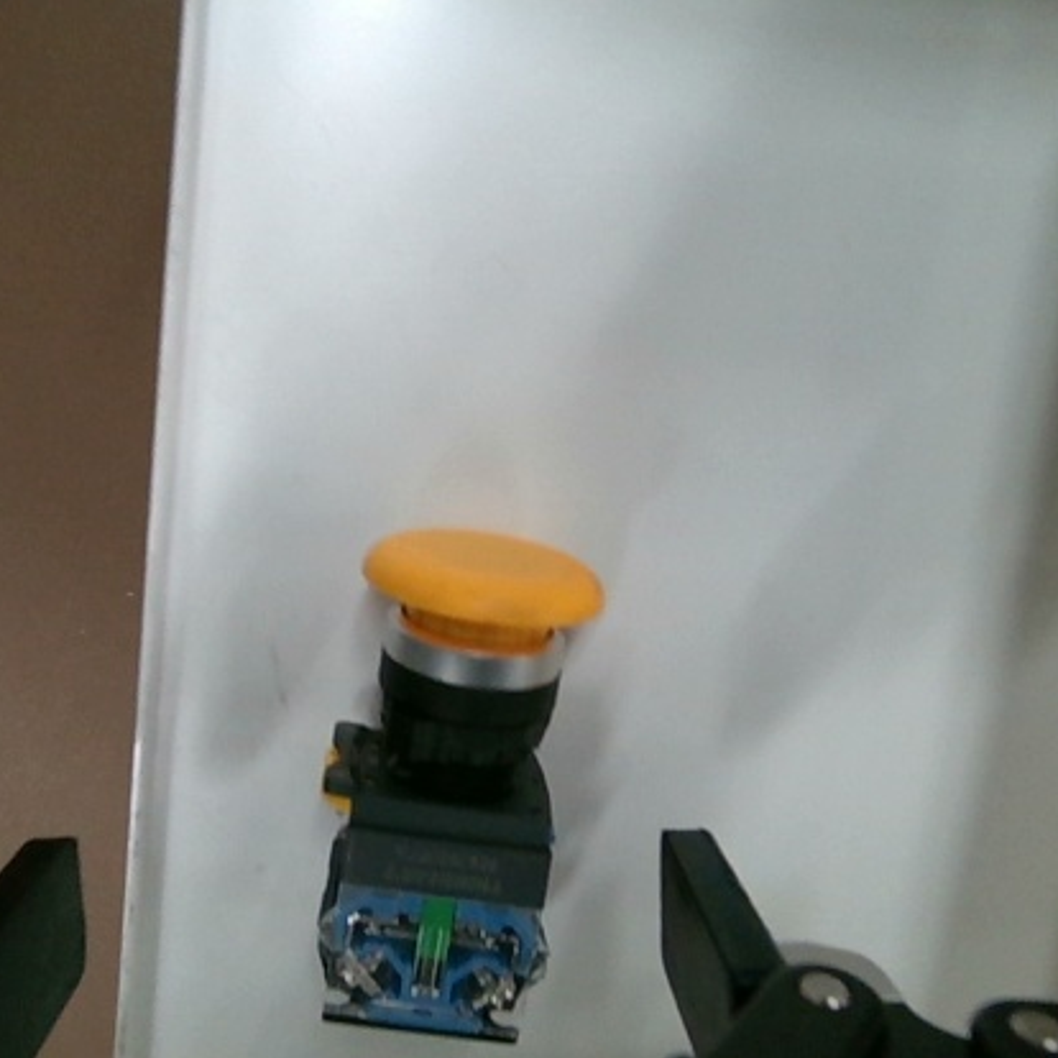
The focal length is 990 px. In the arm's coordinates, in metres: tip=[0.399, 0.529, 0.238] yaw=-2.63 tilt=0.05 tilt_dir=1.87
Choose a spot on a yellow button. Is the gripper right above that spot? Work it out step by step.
Yellow button: pixel (468, 747)
Where the gripper would land: (373, 848)
Gap right in the picture ≈ 0.016 m
Gap up in the picture ≈ 0.017 m
Picture right, in the arm's axes = (cos(yaw), sin(yaw)) = (cos(-2.63), sin(-2.63)) = (-0.872, -0.490)
Picture up, in the arm's axes = (-sin(yaw), cos(yaw)) = (0.490, -0.872)
Move = gap right × picture right + gap up × picture up = 0.016 × (-0.872, -0.490) + 0.017 × (0.490, -0.872) = (-0.006, -0.023) m
Target = tip + move = (0.399, 0.529) + (-0.006, -0.023) = (0.393, 0.506) m
Distance to move = √((-0.006)² + (-0.023)²) = 0.024 m
Lined up (within 0.02 m)? 0.024 ≥ 0.02, so no
